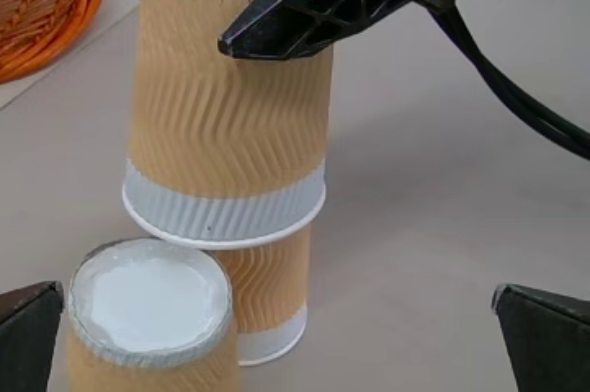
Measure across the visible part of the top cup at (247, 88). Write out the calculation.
Real size ≈ 5.9 cm
Opposite edges: (135, 82), (330, 93)
Size in the image = √((330 − 135)² + (93 − 82)²) = 195 px
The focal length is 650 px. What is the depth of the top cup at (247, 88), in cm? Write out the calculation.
Distance = focal length × real size / size in the image = 650 × 5.9 / 195 = 19.7 cm
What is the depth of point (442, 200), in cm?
36.2
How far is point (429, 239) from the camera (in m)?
0.339
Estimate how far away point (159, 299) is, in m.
0.191
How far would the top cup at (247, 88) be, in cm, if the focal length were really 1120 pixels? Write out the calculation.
Distance = focal length × real size / size in the image = 1120 × 5.9 / 195 = 33.9 cm
